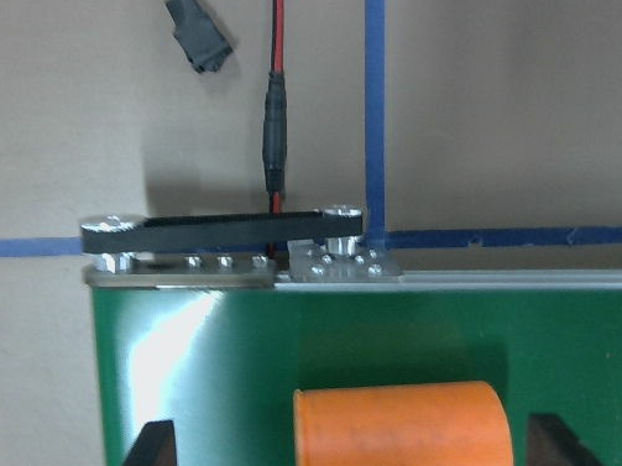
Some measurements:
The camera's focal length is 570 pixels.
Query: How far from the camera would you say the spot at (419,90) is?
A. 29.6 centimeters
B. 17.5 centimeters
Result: A. 29.6 centimeters
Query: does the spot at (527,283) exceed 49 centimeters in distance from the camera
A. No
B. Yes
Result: A. No
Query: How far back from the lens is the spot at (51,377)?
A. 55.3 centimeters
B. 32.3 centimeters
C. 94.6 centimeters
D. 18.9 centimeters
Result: B. 32.3 centimeters
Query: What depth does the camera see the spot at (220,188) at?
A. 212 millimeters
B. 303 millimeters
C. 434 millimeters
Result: B. 303 millimeters
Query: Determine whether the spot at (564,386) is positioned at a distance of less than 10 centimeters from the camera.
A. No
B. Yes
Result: A. No
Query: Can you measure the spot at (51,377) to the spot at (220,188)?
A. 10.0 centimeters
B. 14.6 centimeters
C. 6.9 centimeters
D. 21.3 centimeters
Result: B. 14.6 centimeters
